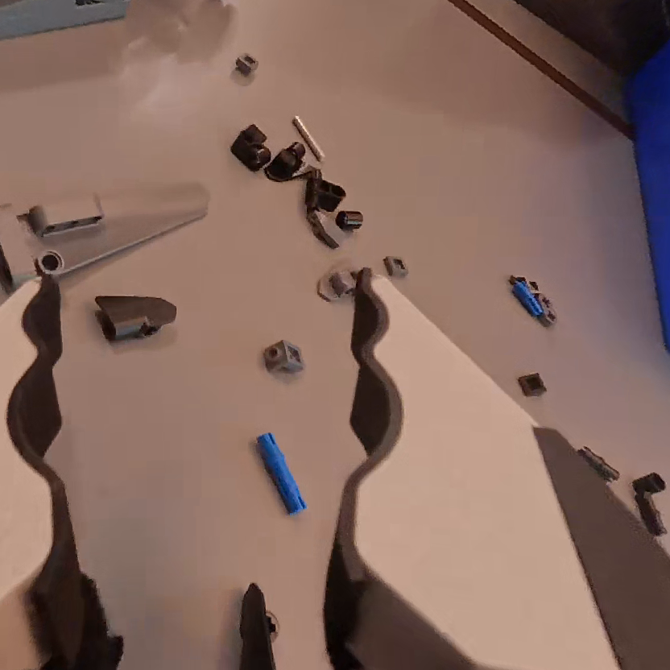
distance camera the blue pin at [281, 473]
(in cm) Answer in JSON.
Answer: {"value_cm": 18.5}
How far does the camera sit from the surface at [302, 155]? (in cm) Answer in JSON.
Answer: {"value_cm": 26.7}
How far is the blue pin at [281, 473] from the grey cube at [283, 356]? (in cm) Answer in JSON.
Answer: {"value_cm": 3.9}
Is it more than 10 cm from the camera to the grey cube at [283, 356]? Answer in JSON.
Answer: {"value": true}
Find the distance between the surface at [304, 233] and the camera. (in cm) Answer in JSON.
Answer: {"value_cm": 25.2}
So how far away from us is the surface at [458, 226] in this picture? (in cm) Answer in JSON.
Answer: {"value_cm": 31.1}
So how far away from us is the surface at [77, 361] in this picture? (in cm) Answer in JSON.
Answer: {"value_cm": 17.1}
